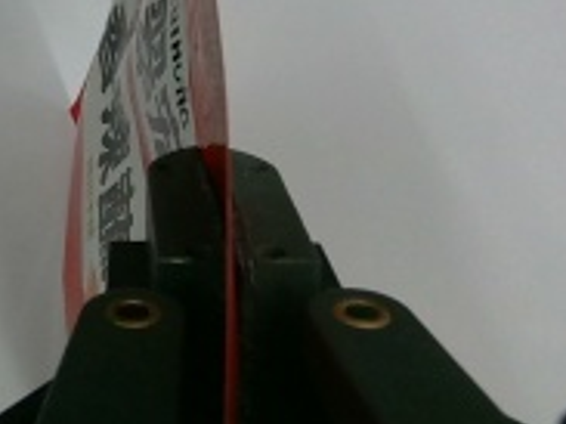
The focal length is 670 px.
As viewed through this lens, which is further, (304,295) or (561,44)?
(561,44)

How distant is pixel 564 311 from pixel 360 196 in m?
0.108

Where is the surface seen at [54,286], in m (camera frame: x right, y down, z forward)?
(-0.095, 0.031, 0.269)

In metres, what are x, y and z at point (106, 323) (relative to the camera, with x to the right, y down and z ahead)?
(-0.019, 0.012, 0.070)

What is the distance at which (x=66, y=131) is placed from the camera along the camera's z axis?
287 millimetres

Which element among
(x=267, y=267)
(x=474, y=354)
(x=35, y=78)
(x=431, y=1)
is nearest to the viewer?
(x=267, y=267)

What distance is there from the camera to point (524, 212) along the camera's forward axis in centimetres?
35.6

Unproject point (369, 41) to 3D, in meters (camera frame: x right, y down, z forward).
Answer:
(0.043, -0.088, 0.356)

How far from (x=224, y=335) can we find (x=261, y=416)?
10 mm

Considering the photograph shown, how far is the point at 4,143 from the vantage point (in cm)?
27.7

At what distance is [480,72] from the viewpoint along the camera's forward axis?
373 mm

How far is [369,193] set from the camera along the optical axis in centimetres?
33.1

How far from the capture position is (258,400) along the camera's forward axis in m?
0.083

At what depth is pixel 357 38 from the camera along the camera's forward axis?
1.161 feet

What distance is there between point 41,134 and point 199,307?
0.228m

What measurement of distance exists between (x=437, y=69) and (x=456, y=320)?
12.8 cm

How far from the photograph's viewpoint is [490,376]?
32.5 centimetres

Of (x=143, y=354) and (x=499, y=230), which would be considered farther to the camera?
(x=499, y=230)

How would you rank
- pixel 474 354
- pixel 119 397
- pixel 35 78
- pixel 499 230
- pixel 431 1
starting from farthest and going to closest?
1. pixel 431 1
2. pixel 499 230
3. pixel 474 354
4. pixel 35 78
5. pixel 119 397

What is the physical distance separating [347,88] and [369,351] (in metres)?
0.284

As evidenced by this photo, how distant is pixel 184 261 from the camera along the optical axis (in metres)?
0.080

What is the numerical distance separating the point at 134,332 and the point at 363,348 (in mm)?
23

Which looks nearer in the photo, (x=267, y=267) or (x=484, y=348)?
(x=267, y=267)
